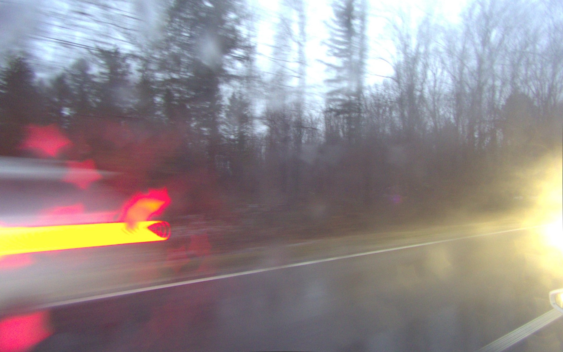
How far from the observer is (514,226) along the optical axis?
10.2 meters

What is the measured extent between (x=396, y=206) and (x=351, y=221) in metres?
3.00

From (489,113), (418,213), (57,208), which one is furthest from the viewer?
(489,113)

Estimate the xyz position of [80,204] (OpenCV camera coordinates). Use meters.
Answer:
(-1.54, 0.19, 2.18)

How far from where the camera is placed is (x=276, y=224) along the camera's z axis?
39.2ft

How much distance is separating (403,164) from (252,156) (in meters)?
10.9

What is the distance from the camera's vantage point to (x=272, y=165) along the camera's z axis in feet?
43.9

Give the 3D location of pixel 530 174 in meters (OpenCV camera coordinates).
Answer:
(27.57, -0.35, 32.18)

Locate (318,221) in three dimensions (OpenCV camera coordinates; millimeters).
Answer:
(1607, 1930, 13493)

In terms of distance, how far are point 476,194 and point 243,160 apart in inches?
625

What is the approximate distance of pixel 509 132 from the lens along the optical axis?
32505mm

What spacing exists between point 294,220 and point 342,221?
7.79ft

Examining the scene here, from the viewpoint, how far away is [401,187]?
1577 cm

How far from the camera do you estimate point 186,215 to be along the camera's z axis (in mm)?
2535

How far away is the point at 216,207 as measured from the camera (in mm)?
2786

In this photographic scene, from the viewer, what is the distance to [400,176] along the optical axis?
18886 millimetres

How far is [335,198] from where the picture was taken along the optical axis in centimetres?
1582

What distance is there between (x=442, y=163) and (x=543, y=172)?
23451mm

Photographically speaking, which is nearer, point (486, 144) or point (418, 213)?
point (418, 213)

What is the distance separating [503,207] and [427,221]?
8.25 metres

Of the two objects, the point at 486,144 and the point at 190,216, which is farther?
the point at 486,144

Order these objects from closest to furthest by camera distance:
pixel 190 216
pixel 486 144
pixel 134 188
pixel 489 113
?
pixel 134 188 < pixel 190 216 < pixel 489 113 < pixel 486 144

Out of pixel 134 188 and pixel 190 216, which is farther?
pixel 190 216
